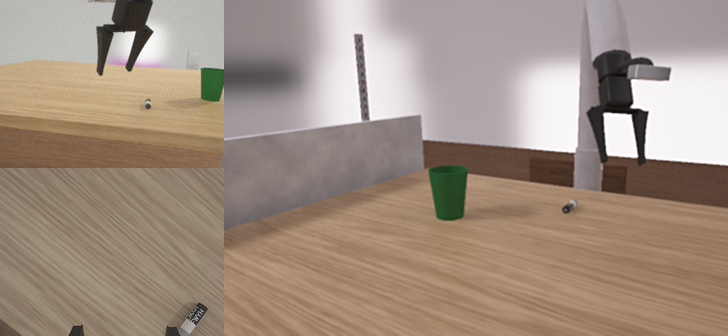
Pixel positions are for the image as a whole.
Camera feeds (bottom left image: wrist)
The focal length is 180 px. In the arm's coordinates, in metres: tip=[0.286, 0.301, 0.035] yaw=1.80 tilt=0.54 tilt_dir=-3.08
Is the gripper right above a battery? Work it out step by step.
Battery: at (192, 320)
Where the gripper would land: (118, 314)
Error right in the image ≈ 0.095 m
Error up in the image ≈ -0.007 m
Image right, in the arm's axes = (cos(yaw), sin(yaw)) = (cos(1.80), sin(1.80)) = (-0.227, 0.974)
Image up, in the arm's axes = (-sin(yaw), cos(yaw)) = (-0.974, -0.227)
Move = error right * image right + error up * image up = 0.095 * (-0.227, 0.974) + (-0.007) * (-0.974, -0.227) = (-0.015, 0.094) m
New position = tip + move = (0.286, 0.301) + (-0.015, 0.094) = (0.271, 0.395) m
Length of the move = sqrt((-0.015)^2 + 0.094^2) = 0.095 m
Lined up (within 0.02 m)? 0.095 >= 0.02, so no
